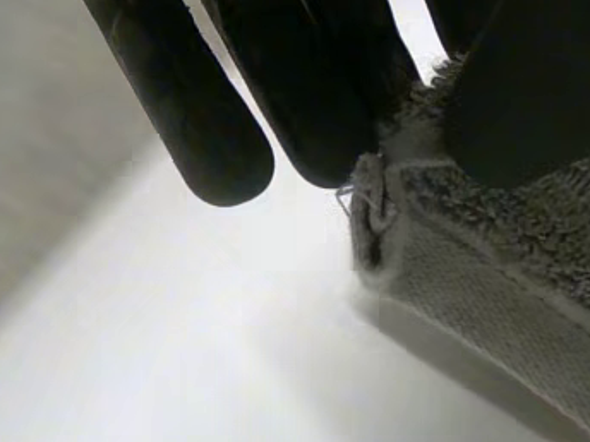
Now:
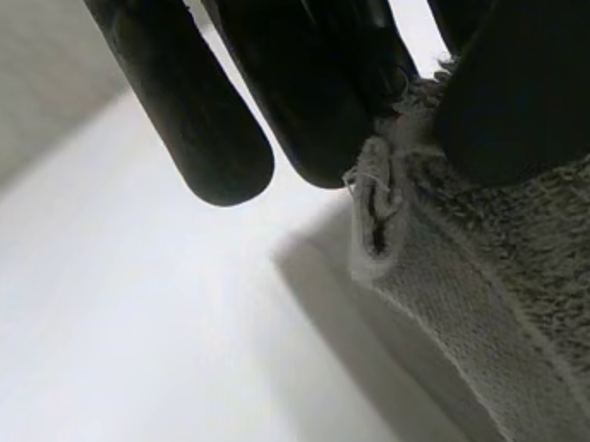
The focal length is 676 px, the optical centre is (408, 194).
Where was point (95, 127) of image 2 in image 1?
[22, 308]
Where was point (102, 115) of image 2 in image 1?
[28, 292]
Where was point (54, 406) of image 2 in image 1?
out of view
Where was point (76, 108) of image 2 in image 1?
out of view
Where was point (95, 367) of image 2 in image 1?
out of view
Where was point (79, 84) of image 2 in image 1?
out of view
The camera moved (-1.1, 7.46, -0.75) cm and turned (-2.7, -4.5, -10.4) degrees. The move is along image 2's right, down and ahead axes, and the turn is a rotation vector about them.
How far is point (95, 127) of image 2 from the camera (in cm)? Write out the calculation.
Same point in image 1: (22, 308)
Lens distortion: small
Without the rotation = (22, 308) rotated by (2.7, 4.5, 10.4) degrees = (80, 208)
Shift in y = 208 − 127 = 81 px
Pixels from centre = 208 − 194 = 14 px
Depth = (focal length × move down − pixels from centre × move ahead) ÷ shift = (676 × 7.46 − 14 × (-0.75)) ÷ 81 = (5042.96 − (-10.5)) ÷ 81 = 5053.46 ÷ 81 = 62.4 cm
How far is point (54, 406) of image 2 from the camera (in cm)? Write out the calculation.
Same point in image 1: out of view, so can't triangulate
Depth by eye ≈ 34.4 cm
